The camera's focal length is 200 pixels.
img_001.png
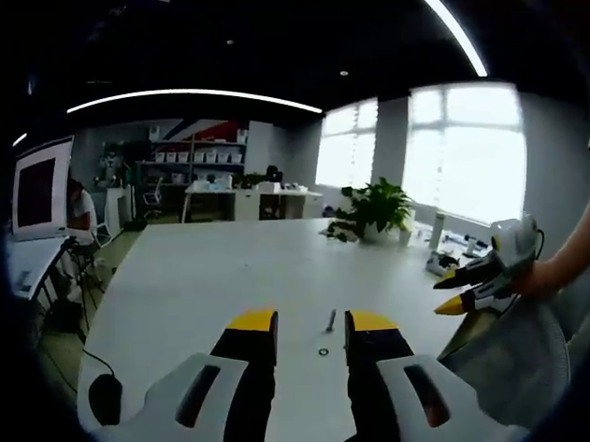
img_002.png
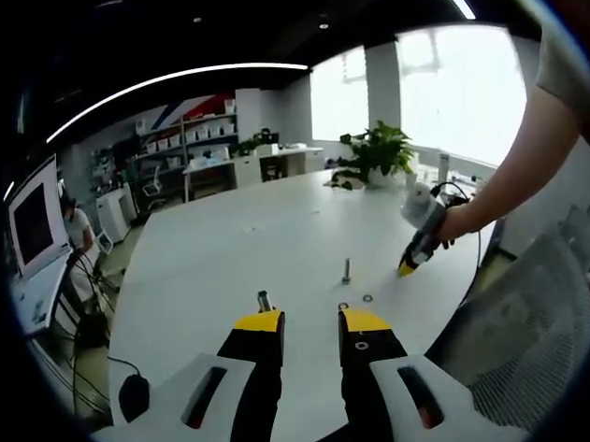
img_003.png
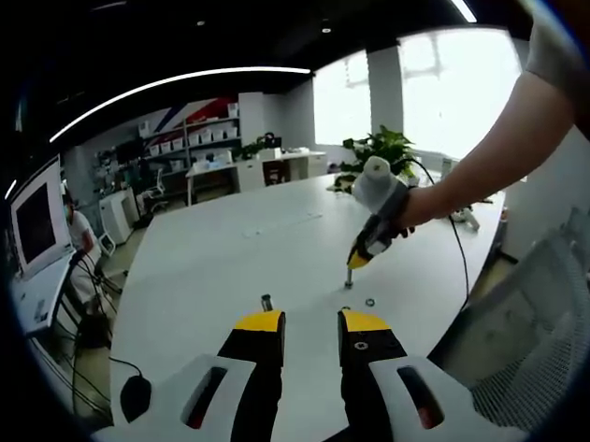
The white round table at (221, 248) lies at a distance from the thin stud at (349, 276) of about 0.40 meters.
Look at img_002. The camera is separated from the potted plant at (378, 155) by 0.90 meters.
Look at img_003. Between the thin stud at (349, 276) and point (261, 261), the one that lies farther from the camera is point (261, 261).
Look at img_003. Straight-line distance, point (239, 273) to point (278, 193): 0.71 meters.
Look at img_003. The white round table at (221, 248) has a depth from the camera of 0.59 meters.
